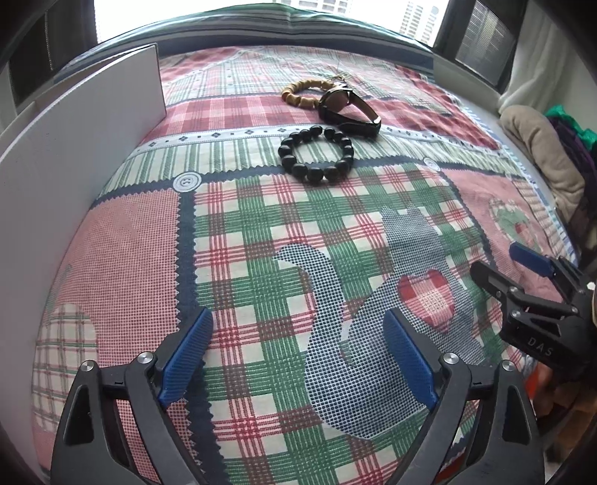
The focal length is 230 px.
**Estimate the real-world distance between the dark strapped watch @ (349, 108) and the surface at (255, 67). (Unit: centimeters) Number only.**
22.2

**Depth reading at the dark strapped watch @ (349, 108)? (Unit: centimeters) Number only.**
25.5

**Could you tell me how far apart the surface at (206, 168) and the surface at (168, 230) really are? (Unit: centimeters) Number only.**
6.4

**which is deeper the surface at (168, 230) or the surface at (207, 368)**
surface at (168, 230)

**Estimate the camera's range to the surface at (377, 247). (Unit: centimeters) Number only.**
14.7

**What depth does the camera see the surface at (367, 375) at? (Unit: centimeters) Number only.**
10.1

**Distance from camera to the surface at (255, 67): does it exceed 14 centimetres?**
Yes

